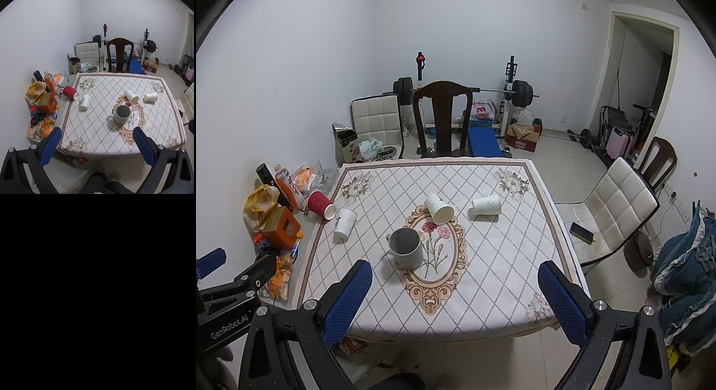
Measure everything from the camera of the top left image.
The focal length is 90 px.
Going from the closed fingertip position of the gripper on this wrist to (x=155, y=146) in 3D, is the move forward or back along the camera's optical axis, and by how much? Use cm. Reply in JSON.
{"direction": "back", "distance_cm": 6.4}

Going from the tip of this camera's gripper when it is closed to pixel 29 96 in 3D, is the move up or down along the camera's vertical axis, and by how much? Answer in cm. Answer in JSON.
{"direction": "up", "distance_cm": 5.0}

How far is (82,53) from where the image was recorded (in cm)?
143.6

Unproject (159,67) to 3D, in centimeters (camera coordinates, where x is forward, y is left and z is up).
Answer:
(226.8, -195.8, 92.9)

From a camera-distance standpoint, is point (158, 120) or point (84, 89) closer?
point (158, 120)

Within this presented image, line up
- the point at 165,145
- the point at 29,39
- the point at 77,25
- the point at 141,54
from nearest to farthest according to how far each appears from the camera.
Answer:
the point at 165,145
the point at 29,39
the point at 77,25
the point at 141,54

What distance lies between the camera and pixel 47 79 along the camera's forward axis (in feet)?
2.00

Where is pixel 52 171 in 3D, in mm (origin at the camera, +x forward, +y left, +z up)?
(441, 328, -544)

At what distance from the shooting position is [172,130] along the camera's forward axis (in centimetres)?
45.1

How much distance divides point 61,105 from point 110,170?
37.08 inches

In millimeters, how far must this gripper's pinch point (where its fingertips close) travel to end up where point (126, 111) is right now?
396

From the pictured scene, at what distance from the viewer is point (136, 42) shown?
1.95 meters

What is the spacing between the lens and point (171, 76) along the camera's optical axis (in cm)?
200.2

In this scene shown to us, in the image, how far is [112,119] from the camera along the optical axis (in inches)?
21.99

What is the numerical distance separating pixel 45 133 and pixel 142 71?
2185mm

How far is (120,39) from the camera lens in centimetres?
112.5

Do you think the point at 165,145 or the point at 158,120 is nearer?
the point at 165,145

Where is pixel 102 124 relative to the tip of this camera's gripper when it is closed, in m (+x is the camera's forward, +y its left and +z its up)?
(0.415, -0.036, -0.127)

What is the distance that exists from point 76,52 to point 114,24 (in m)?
1.27

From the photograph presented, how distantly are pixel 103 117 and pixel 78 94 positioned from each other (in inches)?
10.31

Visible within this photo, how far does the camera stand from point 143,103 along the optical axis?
618 mm

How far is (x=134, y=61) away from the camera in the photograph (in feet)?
6.32

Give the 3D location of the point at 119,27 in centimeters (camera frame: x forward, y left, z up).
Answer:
(171.6, -55.7, 169.9)

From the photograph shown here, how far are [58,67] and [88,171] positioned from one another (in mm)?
1104

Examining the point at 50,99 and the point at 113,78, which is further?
the point at 113,78

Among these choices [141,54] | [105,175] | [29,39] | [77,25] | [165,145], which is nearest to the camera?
[165,145]
